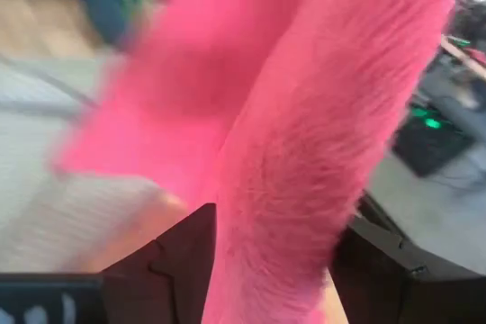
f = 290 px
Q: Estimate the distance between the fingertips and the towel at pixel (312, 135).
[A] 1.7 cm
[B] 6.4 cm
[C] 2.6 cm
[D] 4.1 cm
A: D
